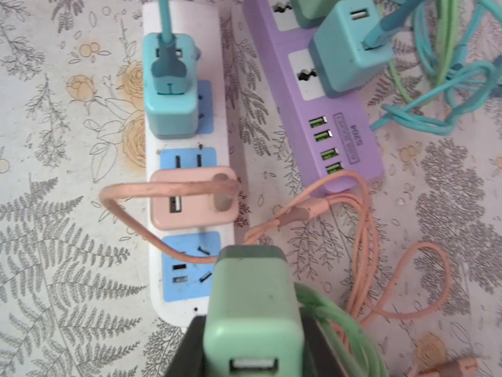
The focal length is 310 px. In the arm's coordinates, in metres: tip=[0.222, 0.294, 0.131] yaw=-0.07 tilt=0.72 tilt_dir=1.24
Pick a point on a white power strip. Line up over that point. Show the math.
White power strip: pixel (196, 18)
Spot straight below the gripper: (250, 336)
Error right in the picture ~ -0.017 m
Error up in the picture ~ 0.158 m
Picture right, in the arm's axes = (cos(yaw), sin(yaw)) = (cos(-0.07), sin(-0.07)) = (0.998, -0.070)
Picture up, in the arm's axes = (-sin(yaw), cos(yaw)) = (0.070, 0.998)
Move = error right * picture right + error up * picture up = -0.017 * (0.998, -0.070) + 0.158 * (0.070, 0.998) = (-0.006, 0.159) m
Goal = tip + move = (0.222, 0.294) + (-0.006, 0.159) = (0.216, 0.453) m
Length of the move = sqrt((-0.006)**2 + 0.159**2) = 0.159 m
Lined up already (within 0.02 m)? 0.159 >= 0.02, so no
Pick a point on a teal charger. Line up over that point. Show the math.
Teal charger: pixel (171, 86)
Spot straight below the gripper: (250, 336)
Error right in the picture ~ -0.029 m
Error up in the picture ~ 0.089 m
Picture right, in the arm's axes = (cos(yaw), sin(yaw)) = (cos(-0.07), sin(-0.07)) = (0.998, -0.070)
Picture up, in the arm's axes = (-sin(yaw), cos(yaw)) = (0.070, 0.998)
Move = error right * picture right + error up * picture up = -0.029 * (0.998, -0.070) + 0.089 * (0.070, 0.998) = (-0.023, 0.091) m
Goal = tip + move = (0.222, 0.294) + (-0.023, 0.091) = (0.199, 0.385) m
Length of the move = sqrt((-0.023)**2 + 0.091**2) = 0.094 m
Lined up already (within 0.02 m)? 0.094 >= 0.02, so no
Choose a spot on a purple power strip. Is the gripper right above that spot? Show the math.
Purple power strip: pixel (325, 125)
Spot straight below the gripper: (250, 336)
Error right in the picture ~ 0.072 m
Error up in the picture ~ 0.095 m
Picture right, in the arm's axes = (cos(yaw), sin(yaw)) = (cos(-0.07), sin(-0.07)) = (0.998, -0.070)
Picture up, in the arm's axes = (-sin(yaw), cos(yaw)) = (0.070, 0.998)
Move = error right * picture right + error up * picture up = 0.072 * (0.998, -0.070) + 0.095 * (0.070, 0.998) = (0.079, 0.090) m
Goal = tip + move = (0.222, 0.294) + (0.079, 0.090) = (0.301, 0.384) m
Length of the move = sqrt(0.079**2 + 0.090**2) = 0.120 m
Lined up (within 0.02 m)? 0.120 >= 0.02, so no
